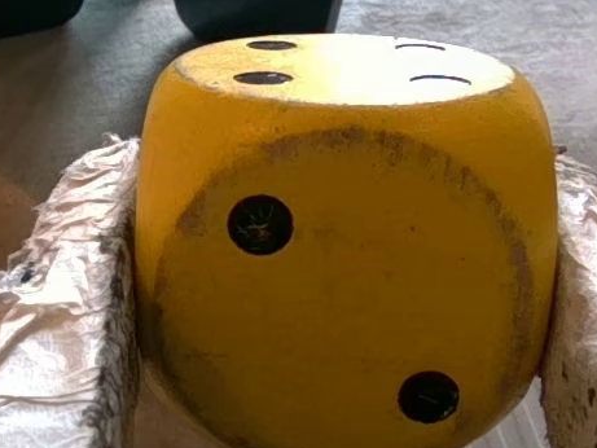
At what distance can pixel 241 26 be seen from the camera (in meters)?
1.059

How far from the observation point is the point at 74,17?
117.3 centimetres

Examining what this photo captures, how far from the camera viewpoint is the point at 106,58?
1.116 metres

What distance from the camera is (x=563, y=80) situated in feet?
3.667

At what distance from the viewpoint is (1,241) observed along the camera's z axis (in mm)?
909

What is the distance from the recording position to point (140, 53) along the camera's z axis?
1.126 meters

